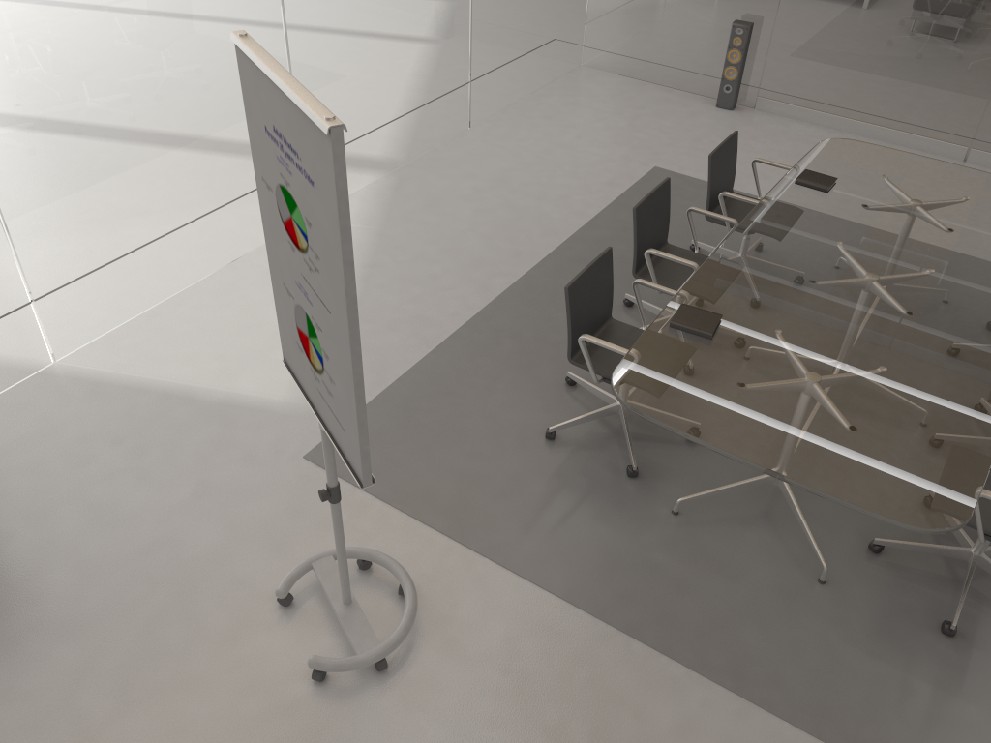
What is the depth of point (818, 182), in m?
4.664
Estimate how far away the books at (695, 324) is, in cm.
360.3
